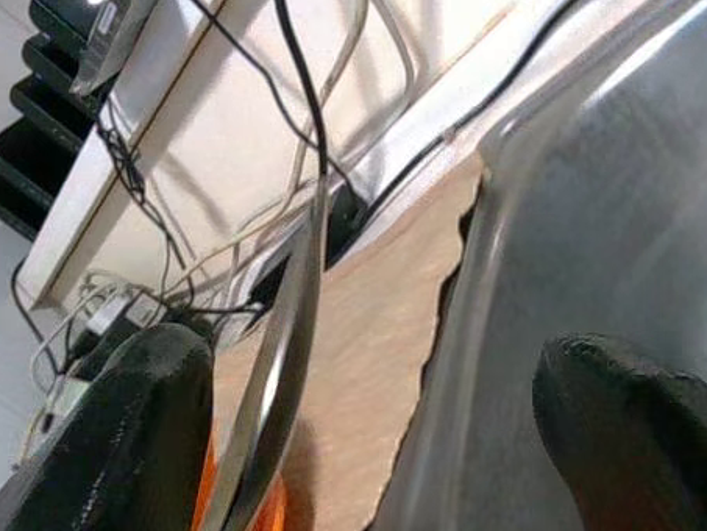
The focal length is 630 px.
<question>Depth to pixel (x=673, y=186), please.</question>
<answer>356 millimeters</answer>
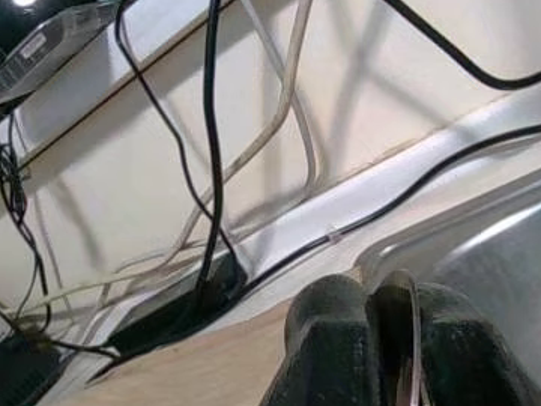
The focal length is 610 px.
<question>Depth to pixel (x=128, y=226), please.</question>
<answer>604 millimeters</answer>
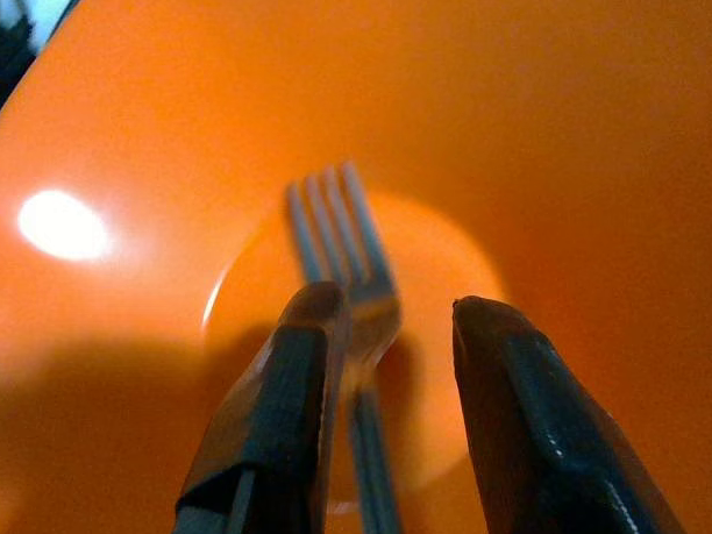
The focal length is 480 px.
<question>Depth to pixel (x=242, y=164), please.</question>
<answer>140 millimeters</answer>
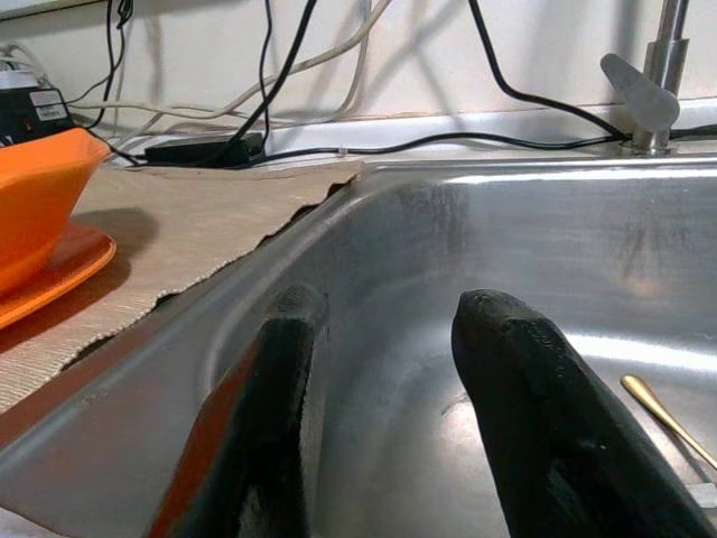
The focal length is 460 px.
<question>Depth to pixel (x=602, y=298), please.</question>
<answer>407 millimeters</answer>
